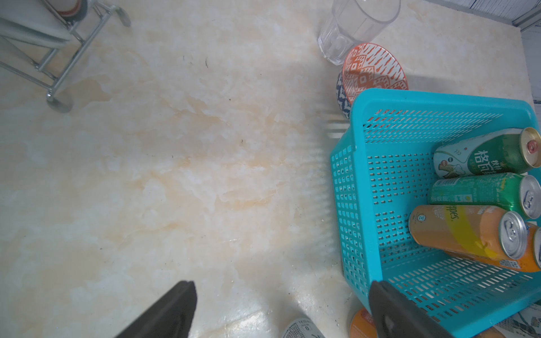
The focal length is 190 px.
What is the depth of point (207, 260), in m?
0.227
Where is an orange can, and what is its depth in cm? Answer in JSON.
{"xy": [485, 231], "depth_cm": 22.4}
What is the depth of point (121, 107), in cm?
21.6
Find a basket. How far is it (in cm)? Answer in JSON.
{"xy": [468, 293], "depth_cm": 25.5}
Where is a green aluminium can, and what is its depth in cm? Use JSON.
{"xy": [461, 157], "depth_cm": 30.5}
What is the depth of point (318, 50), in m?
0.307
